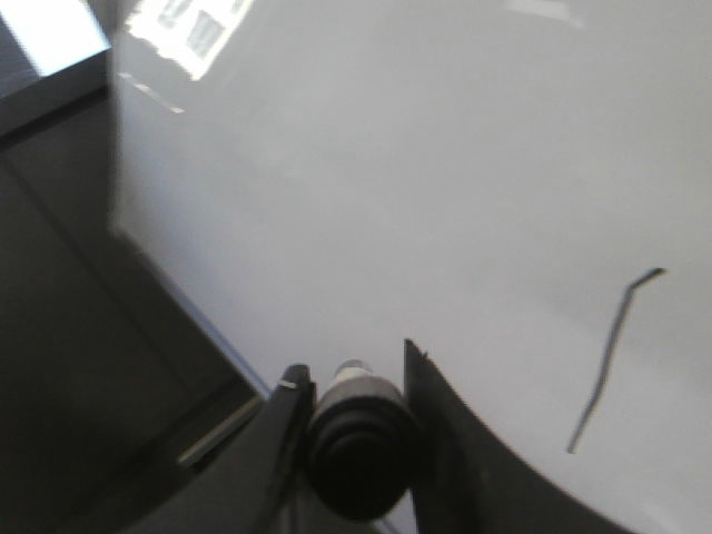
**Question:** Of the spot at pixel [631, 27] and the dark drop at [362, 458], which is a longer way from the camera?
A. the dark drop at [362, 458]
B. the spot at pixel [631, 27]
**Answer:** B

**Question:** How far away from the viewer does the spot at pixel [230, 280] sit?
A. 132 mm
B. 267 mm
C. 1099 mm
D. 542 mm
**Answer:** D

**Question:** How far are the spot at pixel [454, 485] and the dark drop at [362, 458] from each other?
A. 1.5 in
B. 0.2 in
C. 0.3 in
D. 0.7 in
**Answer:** D

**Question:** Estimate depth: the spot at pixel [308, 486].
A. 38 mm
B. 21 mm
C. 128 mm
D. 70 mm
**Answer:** D

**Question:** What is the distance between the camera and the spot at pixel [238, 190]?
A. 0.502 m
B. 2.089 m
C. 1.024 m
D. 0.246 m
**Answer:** A

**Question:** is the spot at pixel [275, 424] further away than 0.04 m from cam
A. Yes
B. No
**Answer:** A

